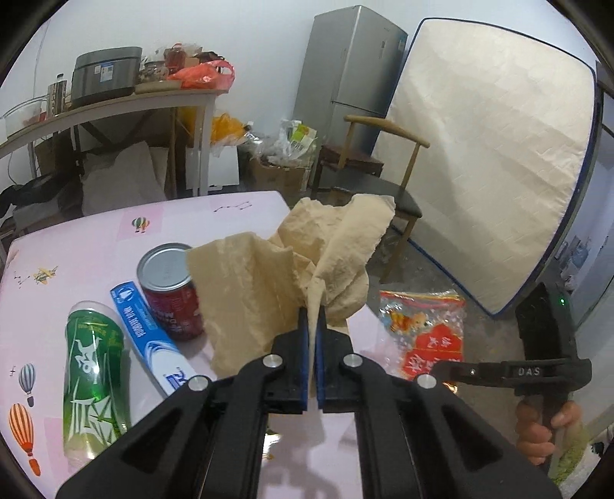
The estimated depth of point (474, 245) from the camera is 114.0 centimetres.
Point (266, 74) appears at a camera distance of 152.7 centimetres.
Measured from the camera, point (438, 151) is 122.5 centimetres away.
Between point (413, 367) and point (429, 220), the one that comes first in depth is point (413, 367).
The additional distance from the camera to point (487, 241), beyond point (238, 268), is 93.5 centimetres.
